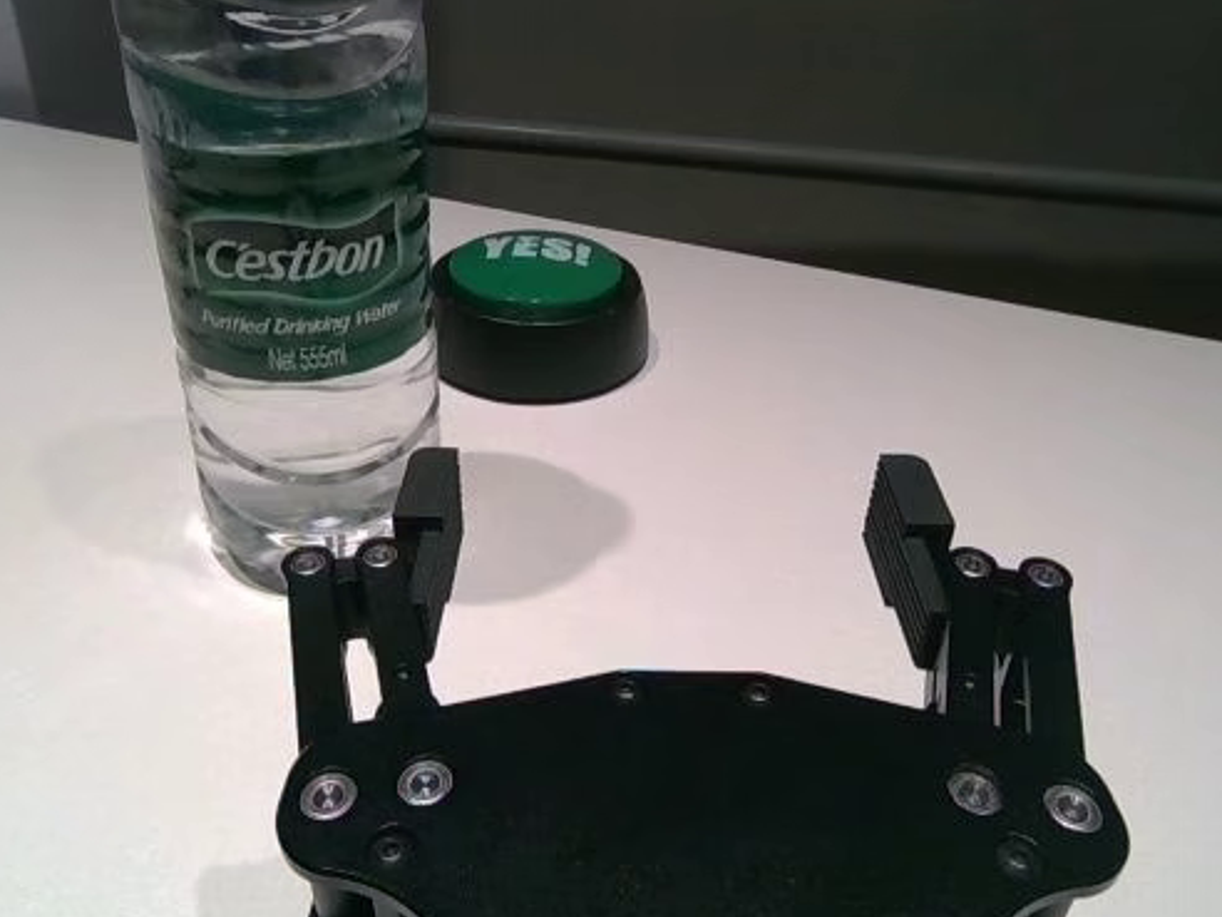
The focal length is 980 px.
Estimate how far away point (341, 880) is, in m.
0.095
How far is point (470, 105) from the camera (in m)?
0.960
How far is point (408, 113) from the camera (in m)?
0.214
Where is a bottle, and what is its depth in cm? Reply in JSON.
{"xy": [286, 200], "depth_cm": 20.3}
